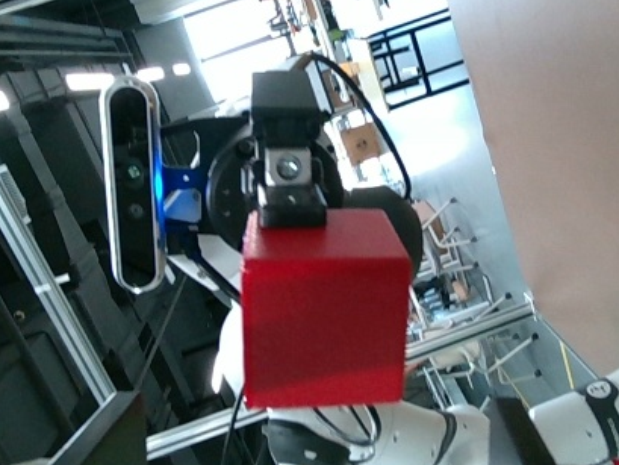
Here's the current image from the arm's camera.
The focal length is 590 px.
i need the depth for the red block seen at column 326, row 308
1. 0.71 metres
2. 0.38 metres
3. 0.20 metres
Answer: 3. 0.20 metres
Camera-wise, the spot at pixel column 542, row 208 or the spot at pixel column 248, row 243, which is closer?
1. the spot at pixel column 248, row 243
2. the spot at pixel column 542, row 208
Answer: 1. the spot at pixel column 248, row 243
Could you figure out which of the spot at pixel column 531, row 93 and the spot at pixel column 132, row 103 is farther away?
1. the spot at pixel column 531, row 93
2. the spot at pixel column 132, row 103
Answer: 1. the spot at pixel column 531, row 93
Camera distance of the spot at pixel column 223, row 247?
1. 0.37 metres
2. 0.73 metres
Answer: 1. 0.37 metres
